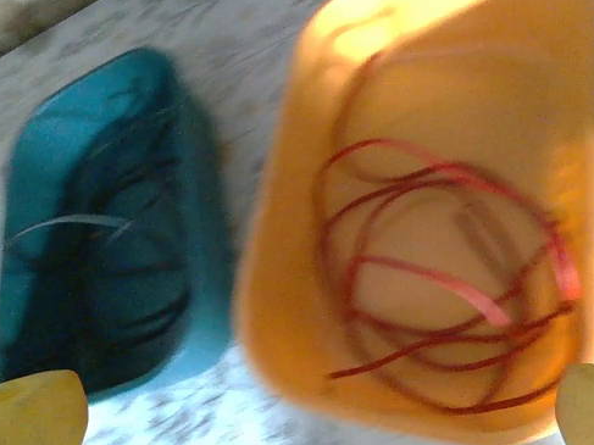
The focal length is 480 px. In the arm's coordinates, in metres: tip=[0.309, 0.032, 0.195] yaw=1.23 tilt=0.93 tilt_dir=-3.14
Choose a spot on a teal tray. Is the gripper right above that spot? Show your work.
Teal tray: at (209, 223)
Spot straight below the gripper: (454, 407)
Error right in the picture: about -0.136 m
Error up in the picture: about 0.112 m
Picture right, in the arm's axes = (cos(yaw), sin(yaw)) = (cos(1.23), sin(1.23)) = (0.334, 0.942)
Picture up, in the arm's axes = (-sin(yaw), cos(yaw)) = (-0.942, 0.334)
Move = error right * picture right + error up * picture up = -0.136 * (0.334, 0.942) + 0.112 * (-0.942, 0.334) = (-0.151, -0.091) m
New position = tip + move = (0.309, 0.032) + (-0.151, -0.091) = (0.158, -0.059) m
Length of the move = sqrt((-0.151)^2 + (-0.091)^2) = 0.176 m
Lined up (within 0.02 m)? 0.176 >= 0.02, so no
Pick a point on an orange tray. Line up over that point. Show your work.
Orange tray: at (276, 322)
Spot straight below the gripper: (454, 407)
Error right in the picture: about -0.087 m
Error up in the picture: about 0.045 m
Picture right, in the arm's axes = (cos(yaw), sin(yaw)) = (cos(1.23), sin(1.23)) = (0.334, 0.942)
Picture up, in the arm's axes = (-sin(yaw), cos(yaw)) = (-0.942, 0.334)
Move = error right * picture right + error up * picture up = -0.087 * (0.334, 0.942) + 0.045 * (-0.942, 0.334) = (-0.071, -0.067) m
New position = tip + move = (0.309, 0.032) + (-0.071, -0.067) = (0.238, -0.035) m
Length of the move = sqrt((-0.071)^2 + (-0.067)^2) = 0.098 m
Lined up before the move (within 0.02 m)? 0.098 >= 0.02, so no
